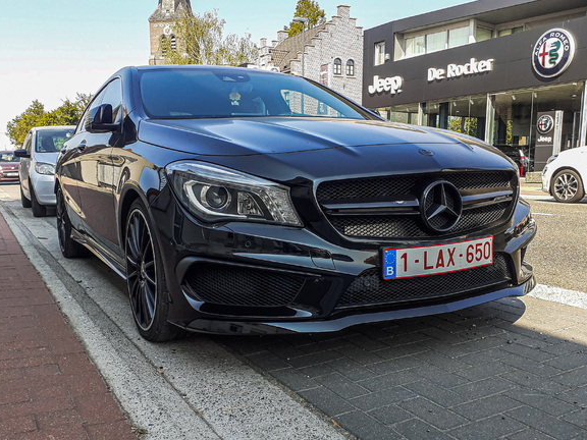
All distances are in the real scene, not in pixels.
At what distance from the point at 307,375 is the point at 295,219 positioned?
0.72 m

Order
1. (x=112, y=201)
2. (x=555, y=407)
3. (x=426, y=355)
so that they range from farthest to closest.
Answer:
(x=112, y=201) > (x=426, y=355) > (x=555, y=407)

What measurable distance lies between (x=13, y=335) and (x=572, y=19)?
23458mm

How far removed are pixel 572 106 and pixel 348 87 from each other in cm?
2298

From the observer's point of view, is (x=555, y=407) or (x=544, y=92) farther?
(x=544, y=92)

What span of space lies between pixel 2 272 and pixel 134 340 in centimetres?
246

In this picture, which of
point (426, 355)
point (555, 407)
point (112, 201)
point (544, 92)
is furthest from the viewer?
point (544, 92)

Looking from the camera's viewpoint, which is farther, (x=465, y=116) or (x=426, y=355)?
(x=465, y=116)

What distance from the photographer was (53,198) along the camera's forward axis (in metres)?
9.46

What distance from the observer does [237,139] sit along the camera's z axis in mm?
2812

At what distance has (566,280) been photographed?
4.62 metres

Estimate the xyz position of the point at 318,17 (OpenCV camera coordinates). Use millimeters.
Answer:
(2186, -17743, 51177)

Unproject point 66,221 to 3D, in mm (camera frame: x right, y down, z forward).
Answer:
(-2168, 15, 5533)

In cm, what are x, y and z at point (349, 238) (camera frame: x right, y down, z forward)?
(24, 8, 255)

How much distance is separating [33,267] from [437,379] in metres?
3.98

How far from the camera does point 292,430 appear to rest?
6.99ft

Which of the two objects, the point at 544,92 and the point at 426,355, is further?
the point at 544,92

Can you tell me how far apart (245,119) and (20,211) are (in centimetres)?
928

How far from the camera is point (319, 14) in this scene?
168ft

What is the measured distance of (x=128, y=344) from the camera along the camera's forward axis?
307 centimetres

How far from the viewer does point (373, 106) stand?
30.8 meters

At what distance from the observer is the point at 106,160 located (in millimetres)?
3755

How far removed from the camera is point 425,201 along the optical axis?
2.67 m
